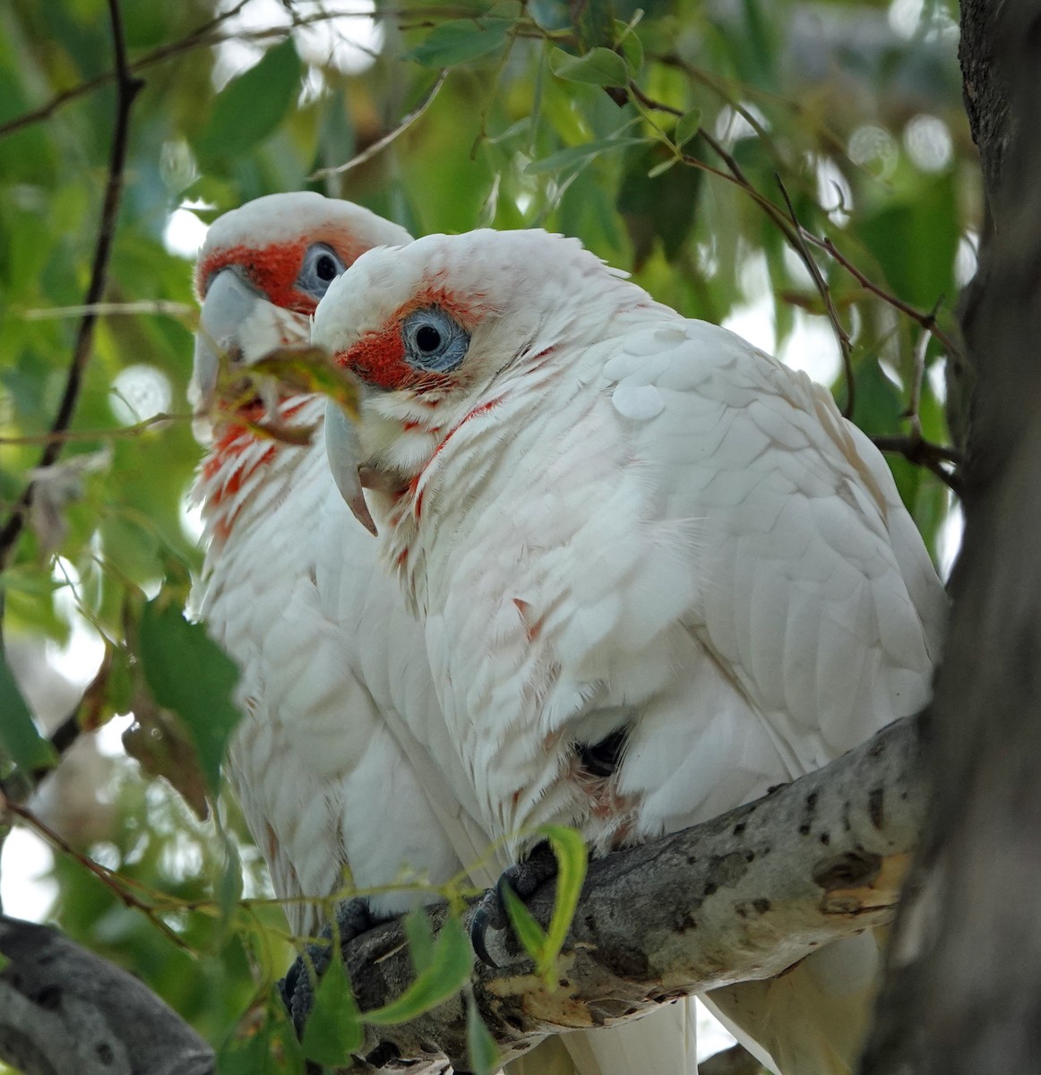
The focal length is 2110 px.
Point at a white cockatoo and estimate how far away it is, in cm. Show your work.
Position in the image: (311, 590)
Edge pixels: (252, 203), (375, 913)
Apparent size = sqrt((375 - 252)^2 + (913 - 203)^2) = 721 px
Real size ≈ 28.5 cm
Distance = focal length * real size / apparent size = 2110 * 28.5 / 721 = 83.4 cm
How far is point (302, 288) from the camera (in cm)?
92.3
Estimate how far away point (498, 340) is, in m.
0.779
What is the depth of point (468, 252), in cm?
77.9
